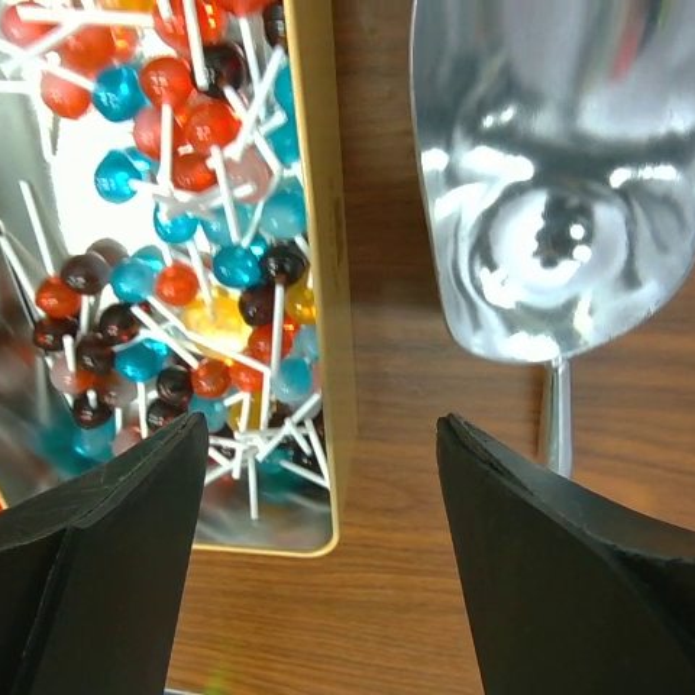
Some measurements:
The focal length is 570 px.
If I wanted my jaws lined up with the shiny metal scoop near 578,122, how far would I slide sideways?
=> 0.055 m to the right or so.
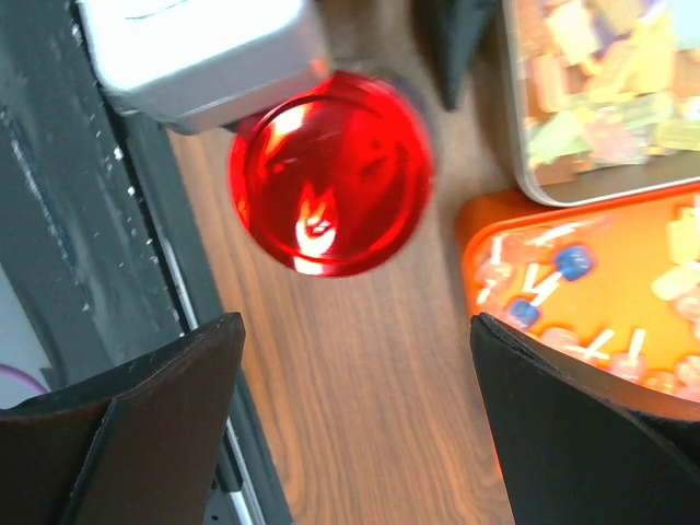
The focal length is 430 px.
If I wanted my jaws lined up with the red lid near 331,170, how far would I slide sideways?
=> 0.007 m to the left or so.
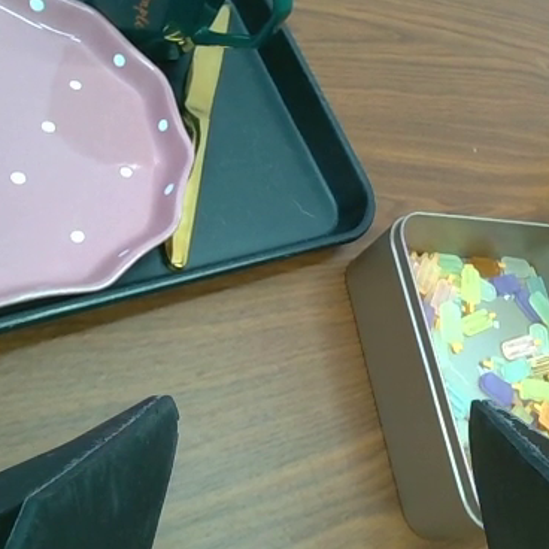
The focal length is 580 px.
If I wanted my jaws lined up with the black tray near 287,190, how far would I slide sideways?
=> 0.033 m to the left or so.
